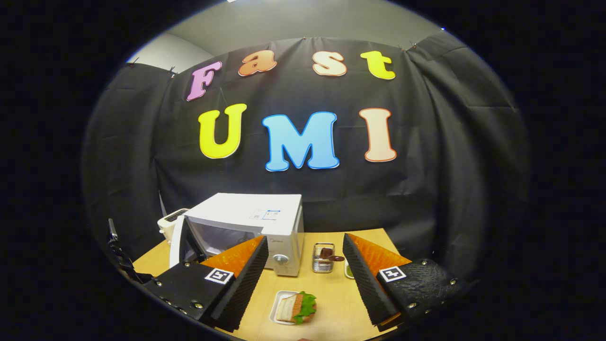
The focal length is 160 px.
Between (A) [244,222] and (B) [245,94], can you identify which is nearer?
(A) [244,222]

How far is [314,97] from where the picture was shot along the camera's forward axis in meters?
0.629

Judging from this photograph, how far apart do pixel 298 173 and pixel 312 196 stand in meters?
0.139

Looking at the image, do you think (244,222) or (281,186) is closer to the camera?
(244,222)

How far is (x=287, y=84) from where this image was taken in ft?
2.033

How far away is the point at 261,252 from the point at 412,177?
763 millimetres

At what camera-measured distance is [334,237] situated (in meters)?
0.619

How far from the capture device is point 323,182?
68.1 centimetres

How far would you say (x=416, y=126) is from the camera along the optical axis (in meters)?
0.580

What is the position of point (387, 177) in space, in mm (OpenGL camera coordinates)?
(402, -21, -647)

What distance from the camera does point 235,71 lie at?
603 mm

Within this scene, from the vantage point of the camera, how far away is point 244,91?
2.050 ft

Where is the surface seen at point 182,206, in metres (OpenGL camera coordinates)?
(-0.748, -0.227, -0.697)

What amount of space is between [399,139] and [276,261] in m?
0.768

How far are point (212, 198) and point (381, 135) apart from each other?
837 mm

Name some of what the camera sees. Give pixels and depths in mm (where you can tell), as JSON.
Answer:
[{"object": "white microwave oven", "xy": [255, 222], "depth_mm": 391}, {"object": "sandwich", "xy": [297, 307]}, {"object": "brown spoon", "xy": [338, 259], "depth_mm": 357}]

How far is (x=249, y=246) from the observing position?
11.7cm
